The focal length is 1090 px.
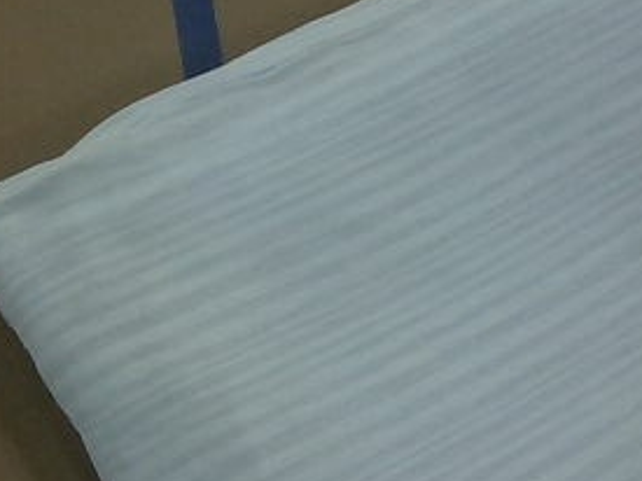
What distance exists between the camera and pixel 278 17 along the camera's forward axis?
0.266 metres

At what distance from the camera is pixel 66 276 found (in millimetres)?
242

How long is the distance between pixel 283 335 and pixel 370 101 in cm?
6.1

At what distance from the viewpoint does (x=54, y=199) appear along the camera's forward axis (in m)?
0.243

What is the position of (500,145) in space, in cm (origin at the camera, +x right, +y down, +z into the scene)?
(4.4, -2.3, 26.8)

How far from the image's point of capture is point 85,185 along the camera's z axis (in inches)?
9.66

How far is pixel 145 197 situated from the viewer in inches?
9.82

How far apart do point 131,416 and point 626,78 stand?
14.6cm

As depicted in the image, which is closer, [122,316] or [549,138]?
[122,316]

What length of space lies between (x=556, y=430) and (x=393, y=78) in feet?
0.296

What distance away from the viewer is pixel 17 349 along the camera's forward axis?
24.4 cm

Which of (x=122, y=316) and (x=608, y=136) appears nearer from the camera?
(x=122, y=316)

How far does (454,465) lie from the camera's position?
0.823 ft

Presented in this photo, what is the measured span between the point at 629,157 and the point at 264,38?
93mm

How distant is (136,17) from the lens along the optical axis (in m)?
0.262

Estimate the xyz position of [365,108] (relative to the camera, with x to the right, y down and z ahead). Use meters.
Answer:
(0.011, -0.032, 0.265)

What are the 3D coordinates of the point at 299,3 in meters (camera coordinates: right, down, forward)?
(-0.005, -0.059, 0.268)

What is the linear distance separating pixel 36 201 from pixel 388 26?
0.097 meters

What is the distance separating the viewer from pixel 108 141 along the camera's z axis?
243 mm
